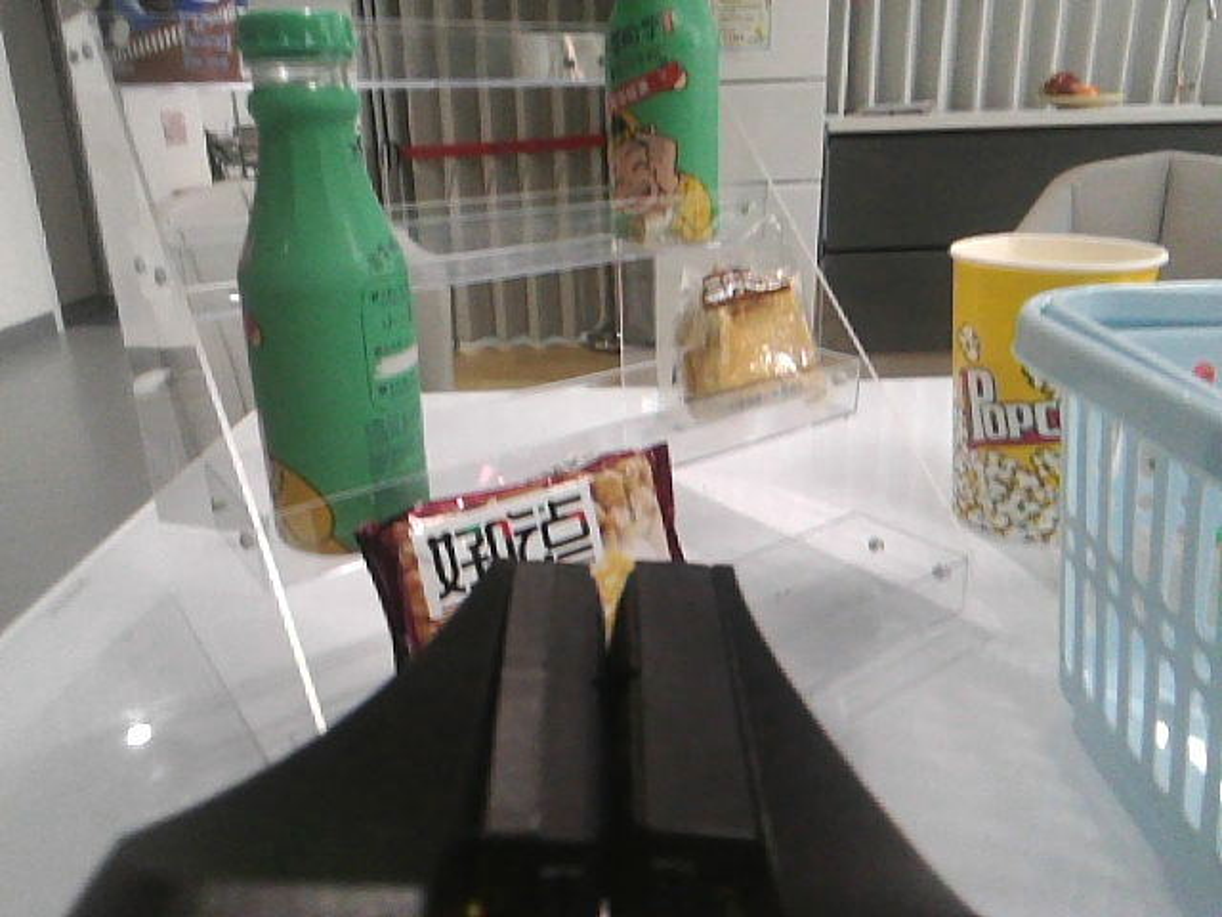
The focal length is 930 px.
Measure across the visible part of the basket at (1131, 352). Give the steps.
Real size ≈ 21.2 cm
Opposite edges: (1118, 285), (1118, 793)
Apparent size = 793 - 285 = 508 px
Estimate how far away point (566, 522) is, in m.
0.38
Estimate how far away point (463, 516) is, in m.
0.36
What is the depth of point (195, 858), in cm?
6.0
